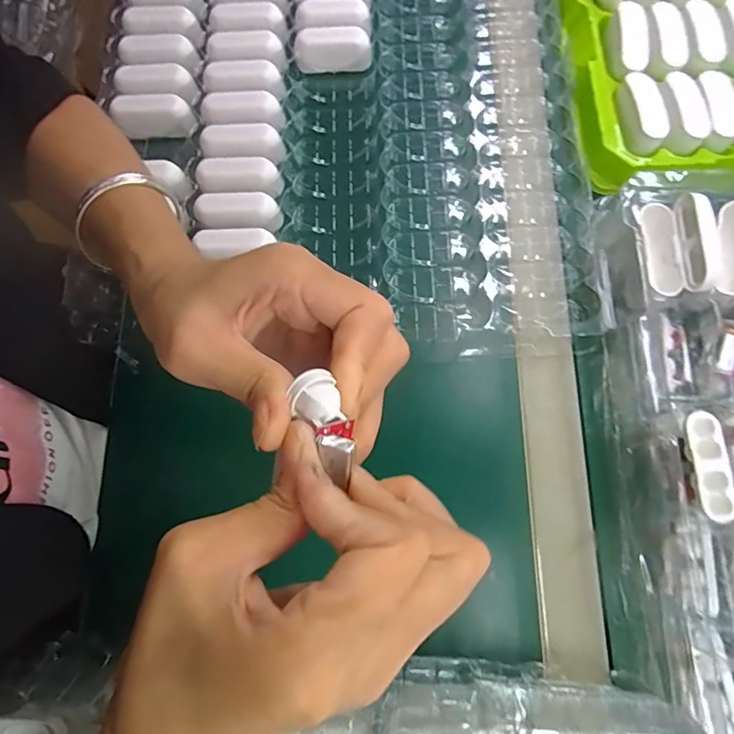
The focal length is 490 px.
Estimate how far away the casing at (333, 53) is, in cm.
42.9
